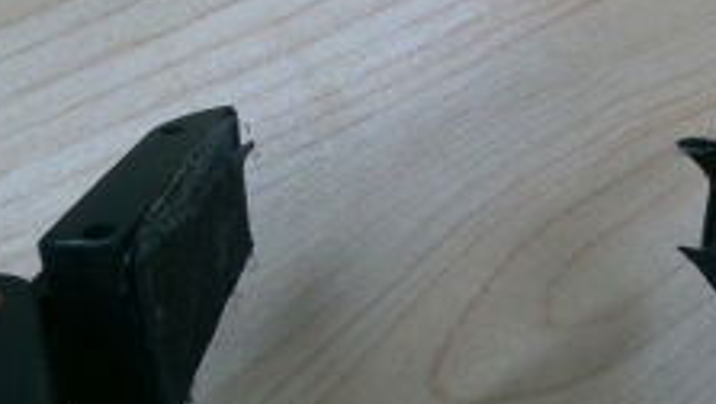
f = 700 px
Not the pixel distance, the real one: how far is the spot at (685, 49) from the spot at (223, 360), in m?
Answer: Around 0.101 m.
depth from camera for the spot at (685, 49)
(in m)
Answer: The spot at (685, 49) sits about 0.127 m away.
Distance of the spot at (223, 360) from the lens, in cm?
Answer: Close to 11.4 cm.
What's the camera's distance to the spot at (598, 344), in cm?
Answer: Maybe 11.0 cm.
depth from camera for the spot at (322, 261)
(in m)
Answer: 0.119 m, roughly.
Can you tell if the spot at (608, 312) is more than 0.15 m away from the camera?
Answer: no
